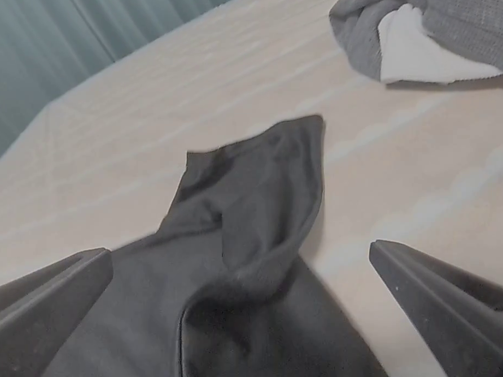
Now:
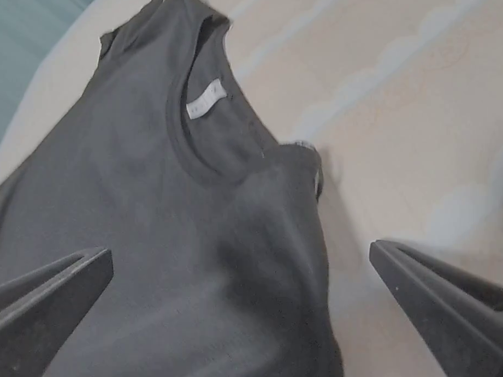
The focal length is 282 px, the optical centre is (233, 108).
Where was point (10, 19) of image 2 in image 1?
[29, 41]
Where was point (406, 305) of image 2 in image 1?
on the gripper
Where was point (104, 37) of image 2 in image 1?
[191, 159]
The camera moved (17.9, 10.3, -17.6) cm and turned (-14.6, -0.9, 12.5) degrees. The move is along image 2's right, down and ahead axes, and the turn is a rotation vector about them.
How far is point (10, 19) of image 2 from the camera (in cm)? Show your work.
In image 1: (29, 41)
Lens distortion: too large to triangulate
Depth by eye ≈ 141.4 cm
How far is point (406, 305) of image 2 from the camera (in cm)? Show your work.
In image 1: it moves with the camera, so can't triangulate
Depth by eye ≈ 6.2 cm
